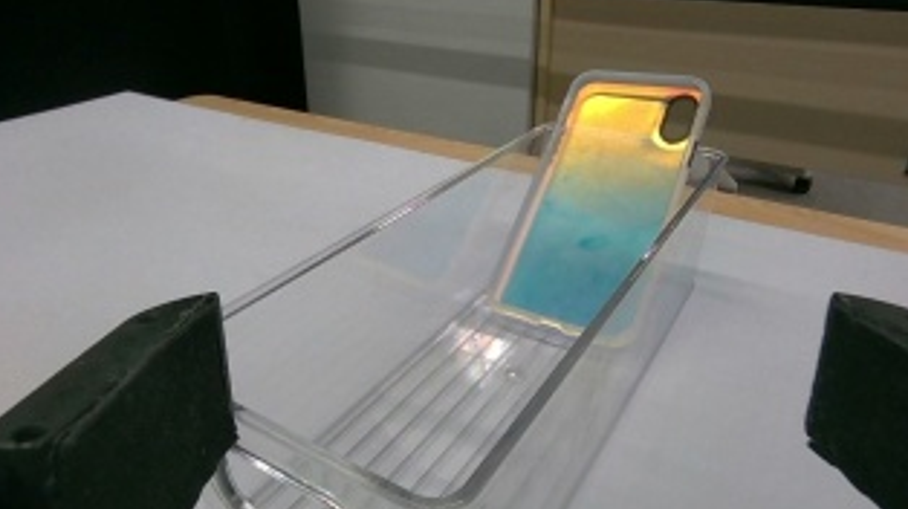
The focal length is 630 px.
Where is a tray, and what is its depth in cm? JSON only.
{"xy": [429, 403], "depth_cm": 25.4}
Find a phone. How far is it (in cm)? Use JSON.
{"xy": [608, 186], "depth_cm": 31.7}
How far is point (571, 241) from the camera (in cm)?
31.4
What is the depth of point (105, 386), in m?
0.06
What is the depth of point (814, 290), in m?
0.33
